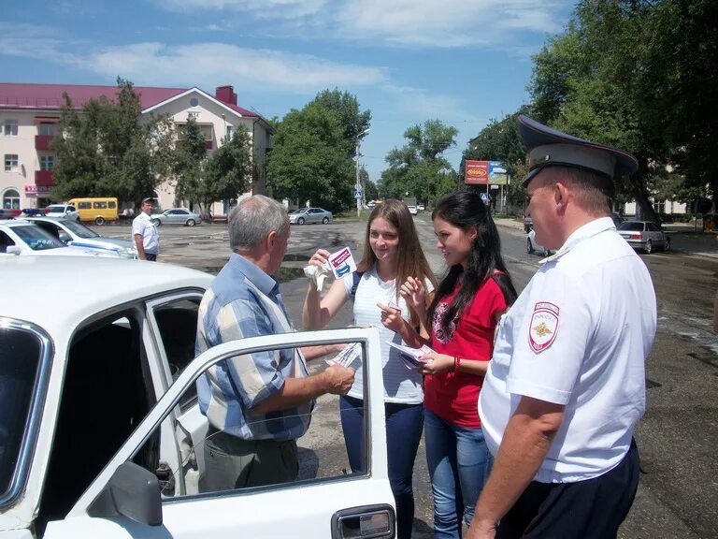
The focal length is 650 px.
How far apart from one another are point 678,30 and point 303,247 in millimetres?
15999

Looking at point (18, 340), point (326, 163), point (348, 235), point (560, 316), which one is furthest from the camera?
point (326, 163)

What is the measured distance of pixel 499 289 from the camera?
2.83 m

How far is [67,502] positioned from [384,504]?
141 centimetres

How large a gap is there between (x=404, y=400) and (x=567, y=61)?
52235mm

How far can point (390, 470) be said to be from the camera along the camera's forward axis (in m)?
2.99

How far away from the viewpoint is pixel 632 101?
2819cm

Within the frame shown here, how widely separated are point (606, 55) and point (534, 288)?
92.3 ft

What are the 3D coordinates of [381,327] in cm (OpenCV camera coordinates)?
(11, 28, 314)

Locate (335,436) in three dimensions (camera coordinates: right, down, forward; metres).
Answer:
(-0.20, 1.38, 5.41)

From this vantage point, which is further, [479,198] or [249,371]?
[479,198]

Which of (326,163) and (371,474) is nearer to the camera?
(371,474)

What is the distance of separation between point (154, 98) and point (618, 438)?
7427 centimetres

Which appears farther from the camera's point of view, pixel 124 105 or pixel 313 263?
pixel 124 105

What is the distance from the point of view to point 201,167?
55.2 meters

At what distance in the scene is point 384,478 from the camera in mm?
2094

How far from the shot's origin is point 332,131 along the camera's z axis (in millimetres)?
76188

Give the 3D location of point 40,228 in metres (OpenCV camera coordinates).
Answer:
(-7.10, -0.91, 14.59)

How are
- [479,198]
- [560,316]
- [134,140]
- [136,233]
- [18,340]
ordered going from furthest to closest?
1. [134,140]
2. [136,233]
3. [479,198]
4. [18,340]
5. [560,316]

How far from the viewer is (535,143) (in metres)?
2.04

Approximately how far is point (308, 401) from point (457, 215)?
115cm

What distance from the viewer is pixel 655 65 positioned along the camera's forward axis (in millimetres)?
23328

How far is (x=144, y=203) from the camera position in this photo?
13.7 meters
